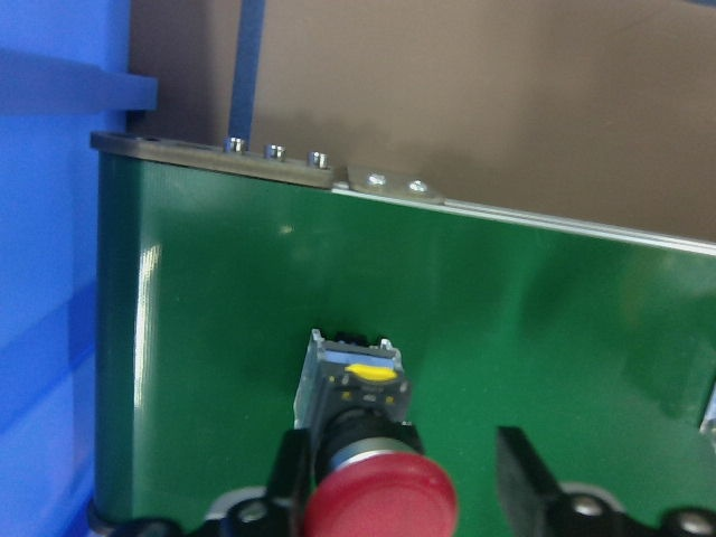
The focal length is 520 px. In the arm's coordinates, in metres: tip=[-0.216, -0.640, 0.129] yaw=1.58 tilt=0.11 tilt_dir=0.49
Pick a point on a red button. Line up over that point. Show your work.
Red button: at (392, 495)
Spot straight below the gripper: (401, 456)
Offset right in the image ≈ -0.005 m
Offset up in the image ≈ 0.000 m
Image right, in the arm's axes = (cos(yaw), sin(yaw)) = (cos(1.58), sin(1.58)) = (-0.009, 1.000)
Image up, in the arm's axes = (-sin(yaw), cos(yaw)) = (-1.000, -0.009)
Move = offset right · image right + offset up · image up = -0.005 · (-0.009, 1.000) + 0.000 · (-1.000, -0.009) = (0.000, -0.005) m
Goal = tip + move = (-0.216, -0.640) + (0.000, -0.005) = (-0.216, -0.645) m
Length of the move = √(0.000² + (-0.005)²) = 0.005 m
Already lined up (within 0.02 m)? 0.005 < 0.02, so yes
